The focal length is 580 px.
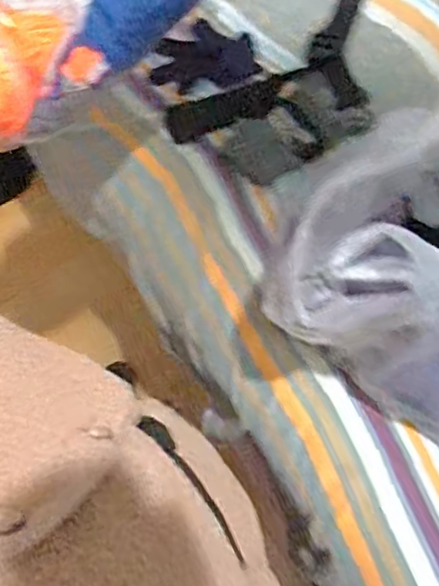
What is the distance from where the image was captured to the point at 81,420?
0.29m

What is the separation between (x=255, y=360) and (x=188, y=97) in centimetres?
35.8

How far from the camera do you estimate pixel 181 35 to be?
79.6 cm

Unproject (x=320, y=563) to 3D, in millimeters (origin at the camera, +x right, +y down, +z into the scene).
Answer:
(104, 281, 661)

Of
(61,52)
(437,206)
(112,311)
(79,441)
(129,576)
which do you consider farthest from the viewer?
(112,311)

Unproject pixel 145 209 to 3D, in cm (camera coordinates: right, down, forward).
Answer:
(-9.6, -10.8, 73.8)

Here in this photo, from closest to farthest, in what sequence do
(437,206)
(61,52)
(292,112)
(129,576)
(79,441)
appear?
(129,576) < (79,441) < (61,52) < (437,206) < (292,112)

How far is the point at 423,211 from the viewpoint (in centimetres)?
61.6

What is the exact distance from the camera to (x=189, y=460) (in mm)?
414

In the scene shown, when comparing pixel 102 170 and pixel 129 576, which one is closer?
pixel 129 576

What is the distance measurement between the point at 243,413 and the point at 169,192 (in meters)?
0.28

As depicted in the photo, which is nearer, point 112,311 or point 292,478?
point 292,478

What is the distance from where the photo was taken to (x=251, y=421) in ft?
2.19

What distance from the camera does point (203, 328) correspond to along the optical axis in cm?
69.8

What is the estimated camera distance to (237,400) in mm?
669

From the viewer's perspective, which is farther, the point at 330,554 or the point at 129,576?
the point at 330,554

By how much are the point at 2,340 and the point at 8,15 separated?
28.2 centimetres

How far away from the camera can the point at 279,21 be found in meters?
0.80

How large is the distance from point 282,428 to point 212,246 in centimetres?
21.9

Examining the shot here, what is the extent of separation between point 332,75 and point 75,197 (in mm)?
387

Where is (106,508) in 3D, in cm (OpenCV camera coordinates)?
(-4.9, 9.1, 25.8)

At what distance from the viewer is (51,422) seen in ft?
0.91

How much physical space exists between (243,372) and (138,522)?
15.80 inches
